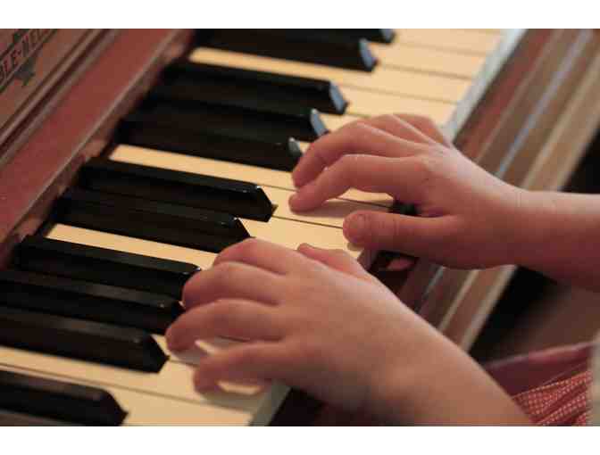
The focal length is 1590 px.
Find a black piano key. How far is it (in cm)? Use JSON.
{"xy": [149, 220], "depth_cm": 73.3}
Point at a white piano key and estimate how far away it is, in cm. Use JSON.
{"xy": [228, 169], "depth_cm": 77.6}
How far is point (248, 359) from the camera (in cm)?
63.7
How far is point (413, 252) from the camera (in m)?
0.739
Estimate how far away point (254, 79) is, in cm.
83.1
